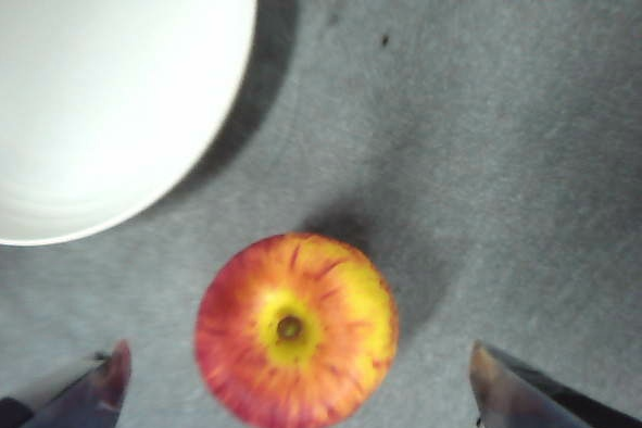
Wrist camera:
left or right of the gripper, the plate at (x=87, y=110)?
Answer:
left
Quick one: in the hand's frame, is the plate at (x=87, y=110) up or down from the tool line, and how far?
Answer:
2.1 inches up
How far should you strafe to line up with the apple at (x=294, y=331)?
Answer:
0.1 inches to the left
Is the apple at (x=294, y=331) beyond where the jaws end up after a 2 inches advance along their pointing direction? Reply YES or NO.
Answer:
NO
